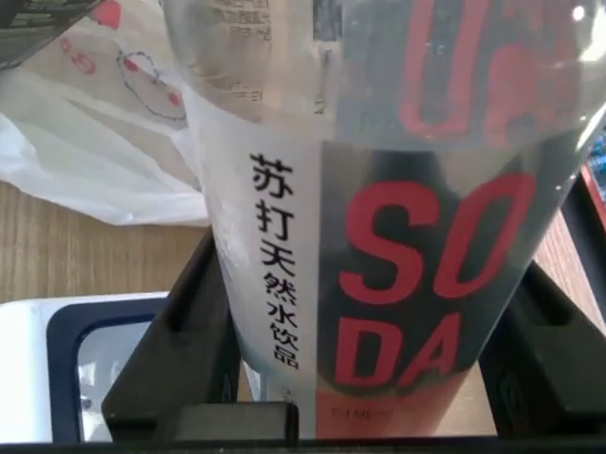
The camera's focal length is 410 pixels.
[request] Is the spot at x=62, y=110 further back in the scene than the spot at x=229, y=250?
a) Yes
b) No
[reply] a) Yes
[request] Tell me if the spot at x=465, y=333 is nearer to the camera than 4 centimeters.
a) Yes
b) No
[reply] b) No
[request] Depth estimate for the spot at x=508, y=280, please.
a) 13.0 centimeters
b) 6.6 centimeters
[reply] b) 6.6 centimeters
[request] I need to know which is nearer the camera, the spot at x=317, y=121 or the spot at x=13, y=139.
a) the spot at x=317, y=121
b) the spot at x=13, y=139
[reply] a) the spot at x=317, y=121
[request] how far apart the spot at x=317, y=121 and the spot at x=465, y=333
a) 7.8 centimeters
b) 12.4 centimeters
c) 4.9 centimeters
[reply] c) 4.9 centimeters
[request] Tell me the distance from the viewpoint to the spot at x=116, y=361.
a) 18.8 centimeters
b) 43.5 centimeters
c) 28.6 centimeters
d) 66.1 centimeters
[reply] a) 18.8 centimeters
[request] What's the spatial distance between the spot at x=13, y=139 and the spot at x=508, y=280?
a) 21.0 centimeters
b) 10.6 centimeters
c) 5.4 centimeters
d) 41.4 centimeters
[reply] a) 21.0 centimeters
